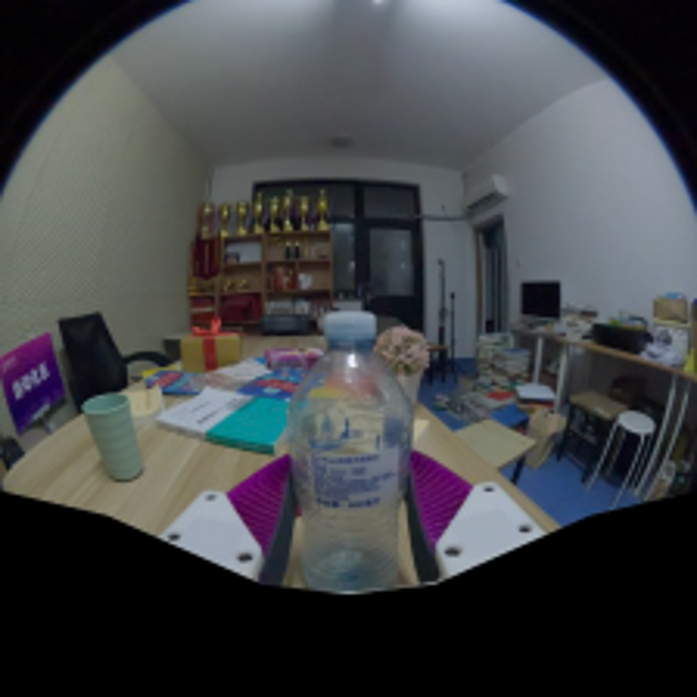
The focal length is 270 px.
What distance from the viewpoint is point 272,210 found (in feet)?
9.784

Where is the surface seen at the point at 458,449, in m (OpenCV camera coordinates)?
(0.165, 0.156, 0.369)

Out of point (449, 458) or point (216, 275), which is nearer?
point (449, 458)

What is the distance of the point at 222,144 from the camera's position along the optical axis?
2.368 metres

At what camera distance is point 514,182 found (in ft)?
7.479

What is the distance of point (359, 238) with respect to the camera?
3476 mm

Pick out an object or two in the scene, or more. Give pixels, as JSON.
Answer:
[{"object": "pale green cup", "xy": [116, 437]}, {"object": "water bottle", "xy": [353, 468]}]

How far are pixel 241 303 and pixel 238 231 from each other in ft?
3.033

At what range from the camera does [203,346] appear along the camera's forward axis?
0.767 m

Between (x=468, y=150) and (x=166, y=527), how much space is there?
428.4cm

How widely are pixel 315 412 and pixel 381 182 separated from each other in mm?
4052

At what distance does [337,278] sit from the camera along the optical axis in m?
3.518

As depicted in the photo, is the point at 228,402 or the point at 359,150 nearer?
the point at 228,402

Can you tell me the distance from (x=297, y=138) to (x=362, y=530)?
12.148ft

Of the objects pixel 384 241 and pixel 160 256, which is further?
pixel 384 241

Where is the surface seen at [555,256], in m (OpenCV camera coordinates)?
(1.983, -0.871, 1.939)

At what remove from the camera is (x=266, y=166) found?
3064 millimetres

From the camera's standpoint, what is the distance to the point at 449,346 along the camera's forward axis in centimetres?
389.6
